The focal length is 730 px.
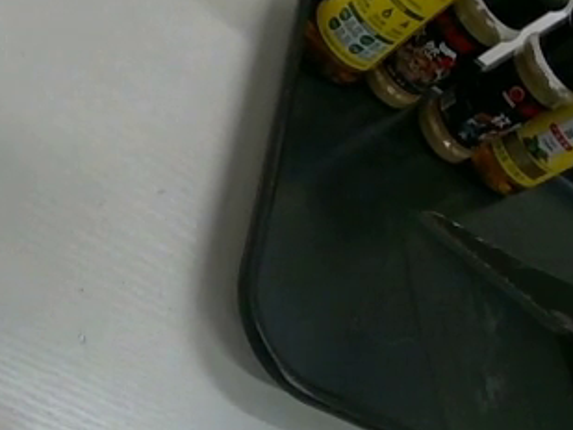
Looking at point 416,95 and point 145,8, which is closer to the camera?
point 145,8

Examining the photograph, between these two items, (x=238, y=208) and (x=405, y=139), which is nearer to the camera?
(x=238, y=208)

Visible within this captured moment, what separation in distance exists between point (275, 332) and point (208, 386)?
3.9 cm

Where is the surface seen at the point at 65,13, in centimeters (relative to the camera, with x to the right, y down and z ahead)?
(-9.2, -8.3, 28.7)

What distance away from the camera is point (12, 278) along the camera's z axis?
23.4 centimetres

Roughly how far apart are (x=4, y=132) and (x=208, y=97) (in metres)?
0.099

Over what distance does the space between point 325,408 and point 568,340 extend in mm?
197

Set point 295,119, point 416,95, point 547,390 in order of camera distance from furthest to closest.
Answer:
point 416,95
point 295,119
point 547,390

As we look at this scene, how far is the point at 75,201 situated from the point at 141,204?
1.09 inches

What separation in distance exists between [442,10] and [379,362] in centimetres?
16.3

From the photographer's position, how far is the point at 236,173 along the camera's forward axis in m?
0.315

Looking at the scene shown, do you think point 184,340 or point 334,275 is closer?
point 184,340

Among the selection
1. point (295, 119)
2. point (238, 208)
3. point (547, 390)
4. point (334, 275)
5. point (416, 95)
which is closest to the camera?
point (547, 390)

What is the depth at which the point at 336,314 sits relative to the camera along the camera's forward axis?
32.0 centimetres

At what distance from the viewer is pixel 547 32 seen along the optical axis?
35.3 centimetres

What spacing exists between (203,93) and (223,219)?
0.060m

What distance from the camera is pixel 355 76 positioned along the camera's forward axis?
378mm

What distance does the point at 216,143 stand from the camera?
0.313m

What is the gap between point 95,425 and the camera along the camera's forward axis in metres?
0.235

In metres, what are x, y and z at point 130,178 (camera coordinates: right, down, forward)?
(-0.061, -0.014, 0.278)

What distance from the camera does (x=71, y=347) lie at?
0.785 ft

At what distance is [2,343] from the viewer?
22.5 cm

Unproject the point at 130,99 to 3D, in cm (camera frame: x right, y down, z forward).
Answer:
(-6.5, -4.8, 29.2)
